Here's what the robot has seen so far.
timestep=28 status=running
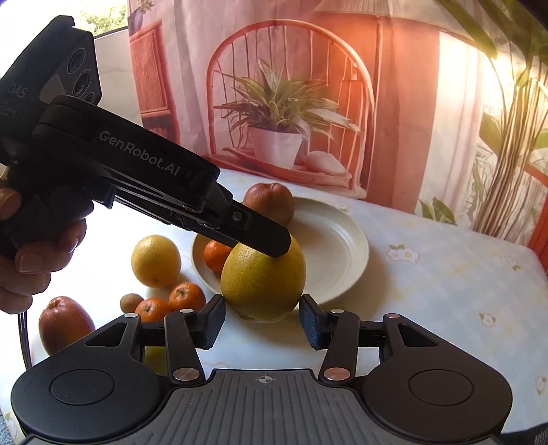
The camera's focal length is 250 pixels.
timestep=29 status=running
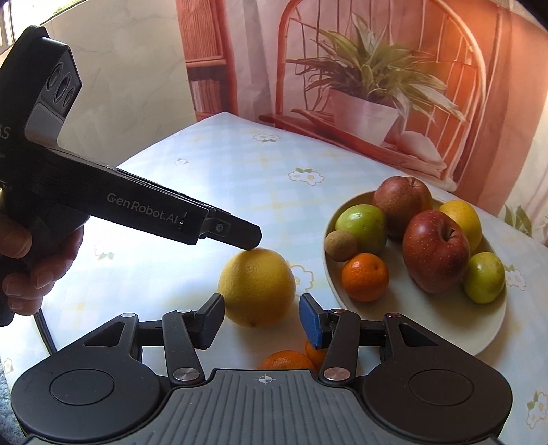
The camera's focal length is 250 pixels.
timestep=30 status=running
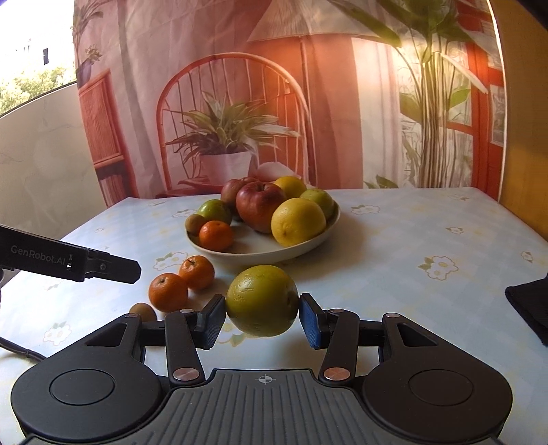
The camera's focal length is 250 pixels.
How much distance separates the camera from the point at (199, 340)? 0.097 m
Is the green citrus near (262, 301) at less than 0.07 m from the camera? no
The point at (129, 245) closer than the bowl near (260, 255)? no
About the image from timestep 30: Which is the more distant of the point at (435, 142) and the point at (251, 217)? the point at (435, 142)
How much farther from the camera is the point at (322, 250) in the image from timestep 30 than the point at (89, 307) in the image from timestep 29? 0.072 m
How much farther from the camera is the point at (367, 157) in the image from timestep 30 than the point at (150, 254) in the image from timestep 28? 0.284 m
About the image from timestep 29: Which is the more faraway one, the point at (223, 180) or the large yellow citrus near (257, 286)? the point at (223, 180)
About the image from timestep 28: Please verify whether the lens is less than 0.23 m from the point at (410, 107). no
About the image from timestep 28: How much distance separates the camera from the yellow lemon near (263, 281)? 0.129 m
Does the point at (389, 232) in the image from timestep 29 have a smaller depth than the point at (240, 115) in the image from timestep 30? yes
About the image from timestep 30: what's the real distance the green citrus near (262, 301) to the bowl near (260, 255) 0.112 m
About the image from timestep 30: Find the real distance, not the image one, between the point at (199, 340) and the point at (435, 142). 0.598 m
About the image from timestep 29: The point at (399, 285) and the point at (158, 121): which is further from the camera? the point at (158, 121)
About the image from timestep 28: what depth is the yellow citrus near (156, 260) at 0.239 m
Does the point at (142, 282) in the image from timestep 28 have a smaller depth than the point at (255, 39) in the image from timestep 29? yes
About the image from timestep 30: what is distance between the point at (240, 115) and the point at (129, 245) 0.377 m
